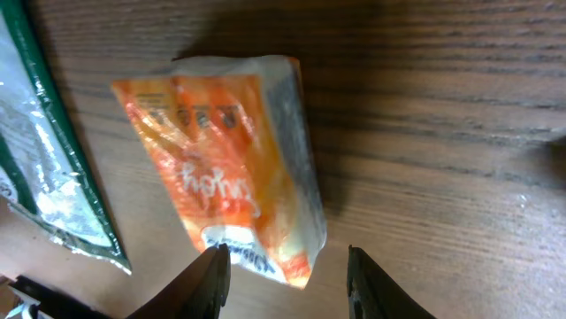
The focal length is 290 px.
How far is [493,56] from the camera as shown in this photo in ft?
0.204

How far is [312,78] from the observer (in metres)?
0.081

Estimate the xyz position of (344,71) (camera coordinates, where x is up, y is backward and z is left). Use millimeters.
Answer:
(23, -77, -17)

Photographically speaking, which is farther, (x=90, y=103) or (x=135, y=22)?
(x=90, y=103)

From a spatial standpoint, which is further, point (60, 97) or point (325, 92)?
point (60, 97)

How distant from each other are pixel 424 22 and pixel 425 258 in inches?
3.10

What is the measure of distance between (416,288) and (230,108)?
10.1cm

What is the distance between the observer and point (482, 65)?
0.210 ft

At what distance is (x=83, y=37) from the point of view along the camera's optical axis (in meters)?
0.109

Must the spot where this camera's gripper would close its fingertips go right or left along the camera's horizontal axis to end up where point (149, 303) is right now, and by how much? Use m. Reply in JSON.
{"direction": "left", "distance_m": 0.027}

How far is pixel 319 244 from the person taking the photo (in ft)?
0.343

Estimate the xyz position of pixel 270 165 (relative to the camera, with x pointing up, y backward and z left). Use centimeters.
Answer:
(-0.2, -7.6, 0.3)

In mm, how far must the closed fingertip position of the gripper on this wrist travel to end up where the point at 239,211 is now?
23

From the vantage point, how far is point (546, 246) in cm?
8.1

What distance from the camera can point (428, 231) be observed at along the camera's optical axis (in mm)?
95

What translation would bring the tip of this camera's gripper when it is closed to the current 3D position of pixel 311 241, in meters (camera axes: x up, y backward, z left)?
(0.007, -0.002, -0.011)

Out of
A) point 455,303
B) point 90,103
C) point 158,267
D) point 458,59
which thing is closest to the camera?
point 458,59

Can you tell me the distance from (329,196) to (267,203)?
0.100 ft

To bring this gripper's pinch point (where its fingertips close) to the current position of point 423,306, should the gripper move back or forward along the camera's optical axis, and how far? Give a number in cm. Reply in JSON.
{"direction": "forward", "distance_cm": 2.2}

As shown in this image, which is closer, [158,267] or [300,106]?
[300,106]

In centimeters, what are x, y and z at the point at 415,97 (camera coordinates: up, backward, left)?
(1.6, -7.3, -3.5)

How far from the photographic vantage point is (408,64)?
0.070 meters

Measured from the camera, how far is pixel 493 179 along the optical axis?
7.7 cm

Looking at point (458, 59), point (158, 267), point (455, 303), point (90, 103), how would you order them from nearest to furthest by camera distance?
point (458, 59), point (455, 303), point (90, 103), point (158, 267)

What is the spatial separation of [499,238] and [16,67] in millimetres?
190

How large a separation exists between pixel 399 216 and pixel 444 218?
13 mm

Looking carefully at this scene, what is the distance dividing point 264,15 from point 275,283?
5.18 inches
